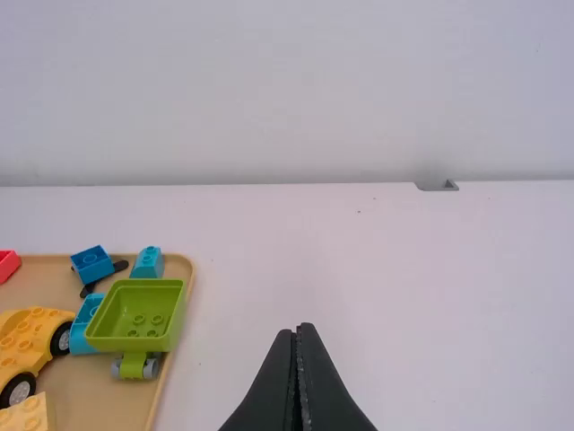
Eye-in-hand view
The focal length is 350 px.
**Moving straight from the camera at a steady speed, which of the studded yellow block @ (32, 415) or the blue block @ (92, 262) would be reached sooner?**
The studded yellow block

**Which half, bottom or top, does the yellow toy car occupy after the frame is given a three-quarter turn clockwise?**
Bottom

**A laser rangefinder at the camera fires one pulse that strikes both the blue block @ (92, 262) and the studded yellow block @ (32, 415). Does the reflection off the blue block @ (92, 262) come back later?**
Yes

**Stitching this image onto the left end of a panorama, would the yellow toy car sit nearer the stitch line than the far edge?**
No

